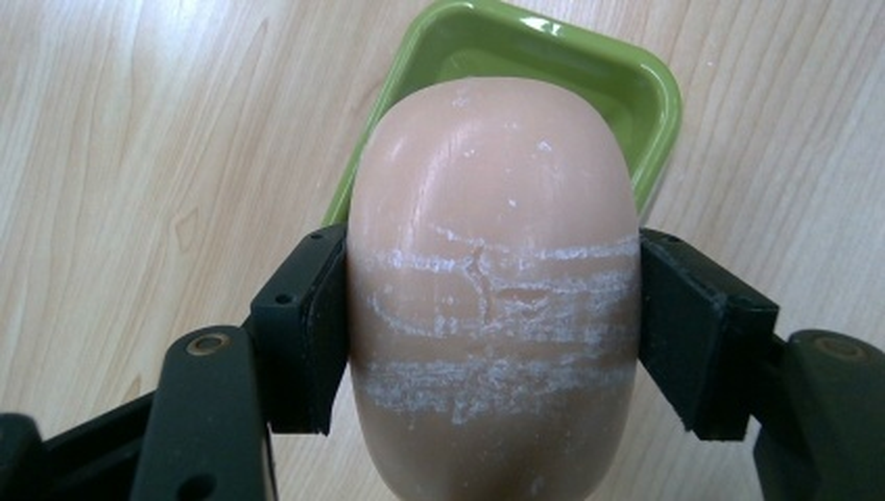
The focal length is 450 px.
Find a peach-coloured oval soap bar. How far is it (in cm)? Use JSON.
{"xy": [493, 234], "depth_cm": 6.7}
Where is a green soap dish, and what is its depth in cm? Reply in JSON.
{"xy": [470, 36], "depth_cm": 14.9}
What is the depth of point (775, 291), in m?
0.155
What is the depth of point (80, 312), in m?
0.217
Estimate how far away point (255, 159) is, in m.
0.198
